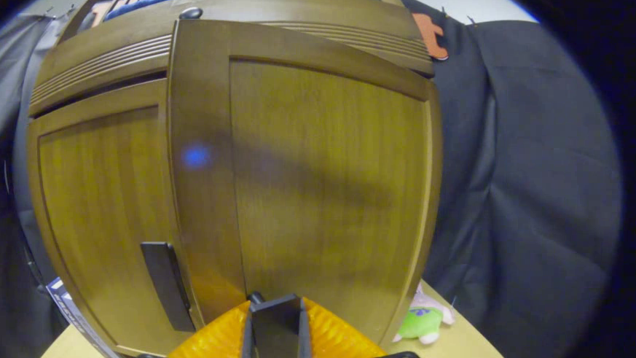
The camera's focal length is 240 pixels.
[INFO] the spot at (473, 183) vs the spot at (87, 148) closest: the spot at (87, 148)
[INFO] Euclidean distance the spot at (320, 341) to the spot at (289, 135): 115 mm
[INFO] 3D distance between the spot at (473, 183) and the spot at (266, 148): 802 mm
